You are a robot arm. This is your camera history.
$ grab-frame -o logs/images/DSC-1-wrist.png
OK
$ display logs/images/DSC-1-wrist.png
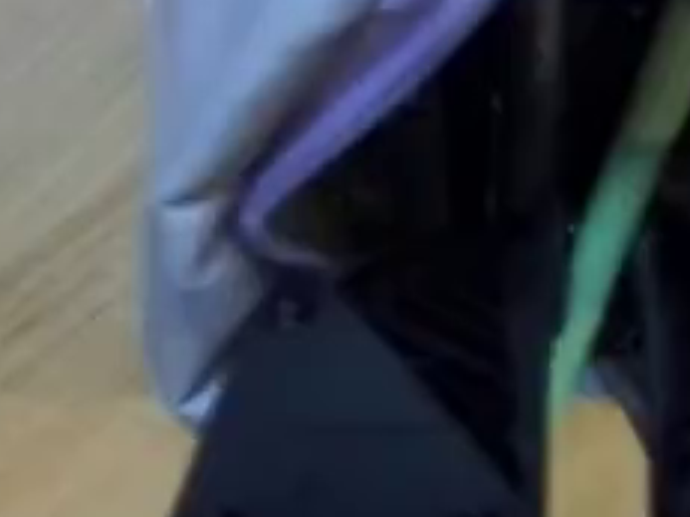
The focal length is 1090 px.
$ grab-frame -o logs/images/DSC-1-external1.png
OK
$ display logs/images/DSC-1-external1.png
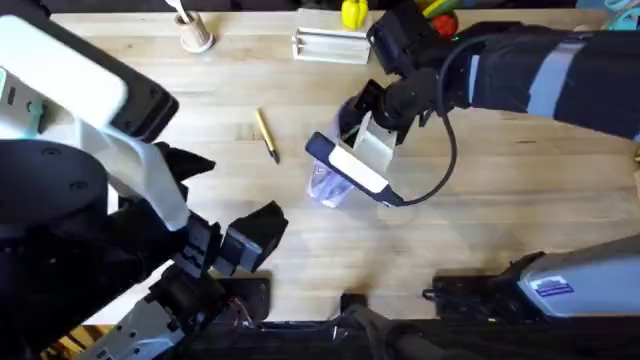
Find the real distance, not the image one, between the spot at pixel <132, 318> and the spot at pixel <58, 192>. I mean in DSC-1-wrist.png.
Roughly 36 millimeters.
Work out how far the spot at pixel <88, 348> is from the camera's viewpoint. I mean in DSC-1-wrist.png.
Roughly 243 millimeters.
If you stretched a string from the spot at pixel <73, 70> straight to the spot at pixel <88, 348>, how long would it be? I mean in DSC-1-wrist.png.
Roughly 67 millimeters.
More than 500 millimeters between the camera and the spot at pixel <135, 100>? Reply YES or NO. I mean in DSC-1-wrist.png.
NO.
